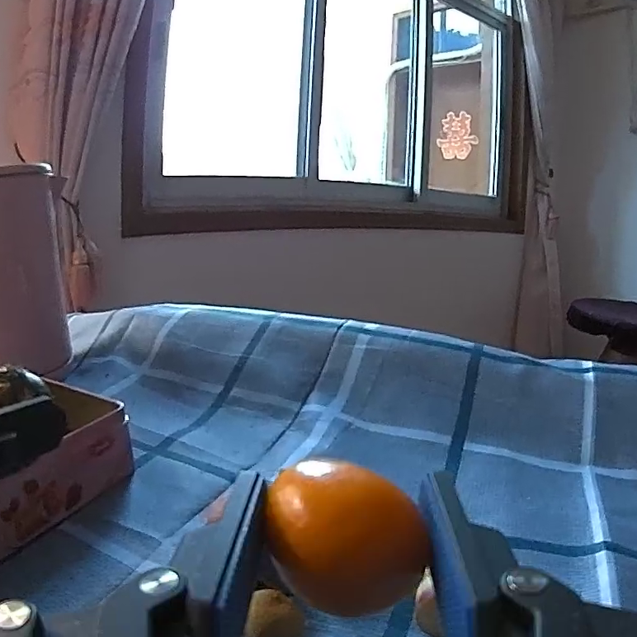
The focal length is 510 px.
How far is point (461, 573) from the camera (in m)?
0.081
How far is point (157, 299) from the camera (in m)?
1.280
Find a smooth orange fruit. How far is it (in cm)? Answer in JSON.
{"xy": [346, 540], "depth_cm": 9.6}
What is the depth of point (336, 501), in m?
0.101
